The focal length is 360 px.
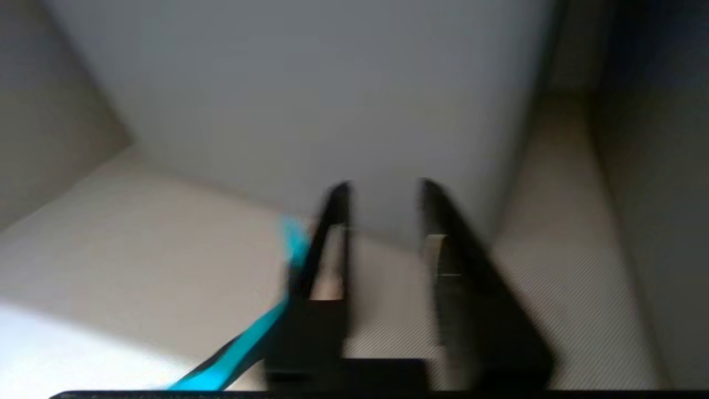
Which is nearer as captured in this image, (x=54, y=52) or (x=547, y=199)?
(x=547, y=199)

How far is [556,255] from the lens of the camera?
0.661 feet

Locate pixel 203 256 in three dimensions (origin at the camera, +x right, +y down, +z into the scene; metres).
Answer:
(-0.104, 0.039, 0.241)

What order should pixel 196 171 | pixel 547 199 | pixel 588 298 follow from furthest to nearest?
pixel 196 171, pixel 547 199, pixel 588 298

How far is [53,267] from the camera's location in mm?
250

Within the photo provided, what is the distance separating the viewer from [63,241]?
0.886 feet

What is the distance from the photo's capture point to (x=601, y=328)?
16.8cm

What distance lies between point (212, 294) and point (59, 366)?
0.084 metres

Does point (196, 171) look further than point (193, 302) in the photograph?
Yes

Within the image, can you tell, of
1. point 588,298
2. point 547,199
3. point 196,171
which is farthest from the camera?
point 196,171

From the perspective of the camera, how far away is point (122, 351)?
192 mm

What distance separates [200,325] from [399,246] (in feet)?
0.413

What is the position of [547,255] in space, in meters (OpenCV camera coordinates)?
(0.110, 0.032, 0.202)

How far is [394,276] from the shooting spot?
0.684 ft

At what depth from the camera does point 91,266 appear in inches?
9.70

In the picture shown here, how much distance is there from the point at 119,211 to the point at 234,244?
12.2 cm

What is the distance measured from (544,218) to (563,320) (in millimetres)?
71

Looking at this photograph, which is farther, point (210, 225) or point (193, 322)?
point (210, 225)

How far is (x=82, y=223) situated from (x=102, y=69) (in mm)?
124

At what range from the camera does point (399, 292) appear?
0.200 meters

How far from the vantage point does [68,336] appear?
20.4 cm

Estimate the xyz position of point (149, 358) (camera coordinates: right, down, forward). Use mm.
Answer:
(-110, 85, 188)

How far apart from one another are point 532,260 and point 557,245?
0.020 m
